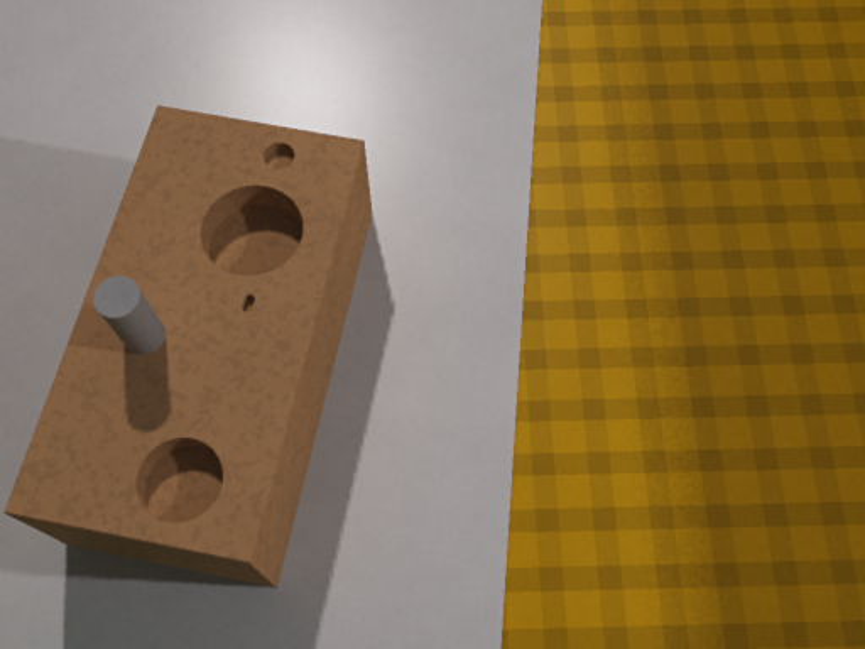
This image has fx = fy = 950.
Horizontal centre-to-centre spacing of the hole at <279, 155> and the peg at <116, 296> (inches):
4
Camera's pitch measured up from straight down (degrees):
23
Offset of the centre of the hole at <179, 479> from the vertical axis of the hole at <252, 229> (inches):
4
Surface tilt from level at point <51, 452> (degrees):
0
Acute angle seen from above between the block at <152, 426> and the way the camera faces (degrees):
11
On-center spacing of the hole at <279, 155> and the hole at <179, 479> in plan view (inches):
5
